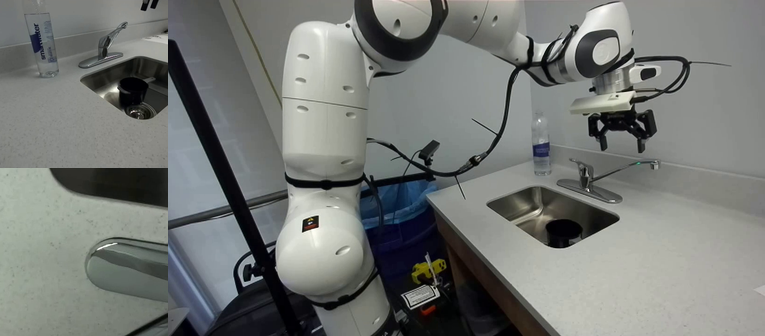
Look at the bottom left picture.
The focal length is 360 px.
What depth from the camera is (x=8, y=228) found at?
35.1cm

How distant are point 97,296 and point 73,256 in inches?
2.25

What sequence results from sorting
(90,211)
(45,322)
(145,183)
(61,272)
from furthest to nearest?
(145,183) → (45,322) → (61,272) → (90,211)

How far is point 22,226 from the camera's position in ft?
1.156

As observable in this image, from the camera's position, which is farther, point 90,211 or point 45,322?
point 45,322

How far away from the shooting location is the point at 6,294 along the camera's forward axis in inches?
15.32

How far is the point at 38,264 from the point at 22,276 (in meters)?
0.022

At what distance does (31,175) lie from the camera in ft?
1.079

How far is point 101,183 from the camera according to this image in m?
0.485

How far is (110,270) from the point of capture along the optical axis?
0.377 metres

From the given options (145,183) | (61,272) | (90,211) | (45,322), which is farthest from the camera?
(145,183)

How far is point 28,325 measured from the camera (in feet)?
1.354

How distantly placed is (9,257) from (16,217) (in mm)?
46

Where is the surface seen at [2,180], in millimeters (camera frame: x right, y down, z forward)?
(-75, -66, 328)

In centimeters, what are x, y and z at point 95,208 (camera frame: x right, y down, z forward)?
(1.0, -4.1, 35.2)

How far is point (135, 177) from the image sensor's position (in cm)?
49.4

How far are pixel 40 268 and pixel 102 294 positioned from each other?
0.246ft

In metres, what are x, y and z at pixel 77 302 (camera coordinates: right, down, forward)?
(-0.008, 0.056, 0.403)

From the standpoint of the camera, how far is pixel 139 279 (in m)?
0.384

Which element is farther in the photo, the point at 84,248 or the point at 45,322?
the point at 45,322

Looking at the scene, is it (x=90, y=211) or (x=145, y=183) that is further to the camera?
(x=145, y=183)

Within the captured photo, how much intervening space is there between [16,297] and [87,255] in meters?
0.091

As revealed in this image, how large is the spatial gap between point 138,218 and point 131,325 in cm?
13.1
